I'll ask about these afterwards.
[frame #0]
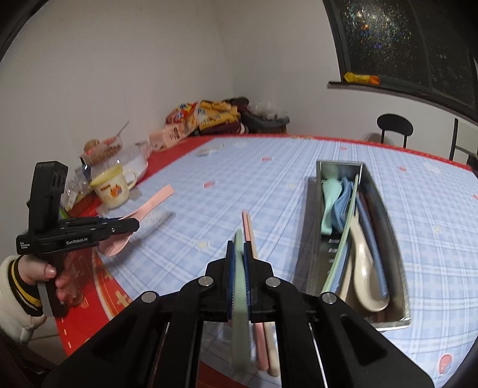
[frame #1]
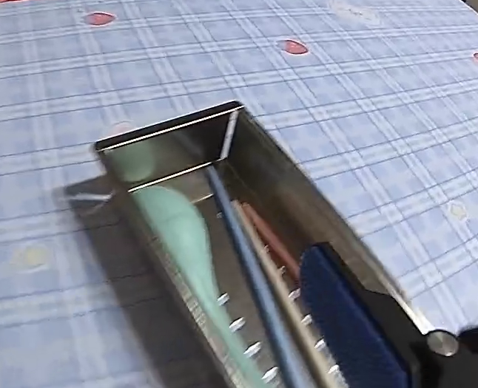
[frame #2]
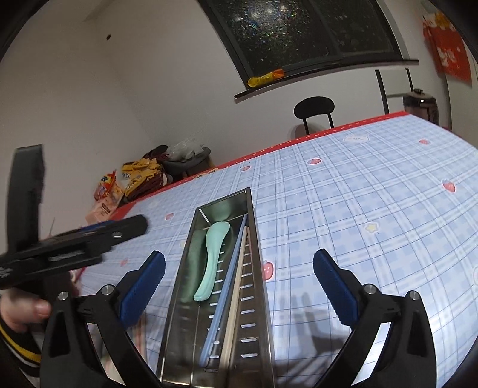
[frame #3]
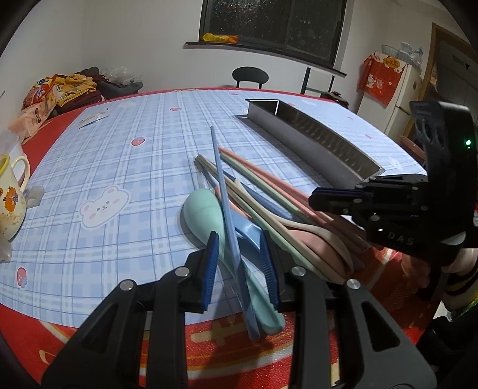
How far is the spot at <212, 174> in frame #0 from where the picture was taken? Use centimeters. Its depth is about 44.2 centimeters.
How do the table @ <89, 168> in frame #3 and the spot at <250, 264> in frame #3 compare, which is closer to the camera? The spot at <250, 264> in frame #3 is closer.
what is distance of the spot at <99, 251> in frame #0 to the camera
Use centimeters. I'd estimate 26.8 centimeters.
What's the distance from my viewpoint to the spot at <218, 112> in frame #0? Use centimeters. About 104.5 centimeters from the camera.
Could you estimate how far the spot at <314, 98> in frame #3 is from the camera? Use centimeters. Close to 70.4 centimeters.
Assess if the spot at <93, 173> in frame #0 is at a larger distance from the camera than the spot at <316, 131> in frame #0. No
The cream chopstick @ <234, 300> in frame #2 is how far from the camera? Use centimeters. It's roughly 17.4 centimeters from the lens.
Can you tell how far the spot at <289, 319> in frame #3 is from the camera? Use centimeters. The spot at <289, 319> in frame #3 sits about 11.4 centimeters away.
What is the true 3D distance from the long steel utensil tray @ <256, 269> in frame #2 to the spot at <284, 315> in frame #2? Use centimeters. Roughly 5.4 centimeters in a straight line.
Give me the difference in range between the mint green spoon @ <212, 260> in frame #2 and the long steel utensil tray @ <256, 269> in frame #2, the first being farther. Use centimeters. by 7.7 centimeters
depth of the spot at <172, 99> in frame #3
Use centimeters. The camera is 43.6 centimeters from the spot at <172, 99> in frame #3.
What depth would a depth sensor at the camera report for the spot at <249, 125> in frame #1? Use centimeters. It's about 27.0 centimeters away.
